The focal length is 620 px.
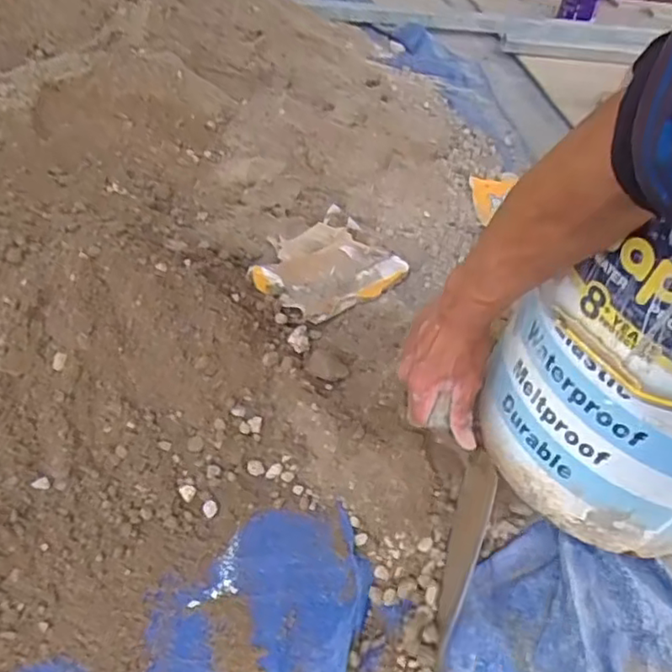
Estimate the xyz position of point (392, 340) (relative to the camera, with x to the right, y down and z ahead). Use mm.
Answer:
(69, 6, 749)

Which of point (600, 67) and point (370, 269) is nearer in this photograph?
point (370, 269)

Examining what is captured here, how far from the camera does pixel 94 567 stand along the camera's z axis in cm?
53.6

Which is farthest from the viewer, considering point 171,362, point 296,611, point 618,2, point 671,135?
point 618,2

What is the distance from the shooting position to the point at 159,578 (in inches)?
21.35

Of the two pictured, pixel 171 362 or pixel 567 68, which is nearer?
pixel 171 362

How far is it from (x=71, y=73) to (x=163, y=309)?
18.35 inches

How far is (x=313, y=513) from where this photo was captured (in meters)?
0.605

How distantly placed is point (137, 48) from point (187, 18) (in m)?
0.188

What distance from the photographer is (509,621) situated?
540mm

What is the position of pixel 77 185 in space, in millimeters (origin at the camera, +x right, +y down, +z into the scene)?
(-349, -203, 837)

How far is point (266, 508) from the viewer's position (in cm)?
59.9

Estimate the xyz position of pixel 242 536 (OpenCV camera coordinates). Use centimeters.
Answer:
(-8.7, 18.7, 57.8)

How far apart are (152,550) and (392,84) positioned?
3.519 ft

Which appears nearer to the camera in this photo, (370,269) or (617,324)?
(617,324)

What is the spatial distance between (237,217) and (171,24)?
1.454 feet

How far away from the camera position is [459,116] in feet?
4.256

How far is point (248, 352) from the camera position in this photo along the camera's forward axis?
657mm

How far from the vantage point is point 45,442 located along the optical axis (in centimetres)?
55.9

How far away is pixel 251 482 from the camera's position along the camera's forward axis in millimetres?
619

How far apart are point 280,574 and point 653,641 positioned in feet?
1.090

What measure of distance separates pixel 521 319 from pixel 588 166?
0.779 ft

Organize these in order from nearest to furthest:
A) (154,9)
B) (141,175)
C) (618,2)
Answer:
(141,175) < (154,9) < (618,2)
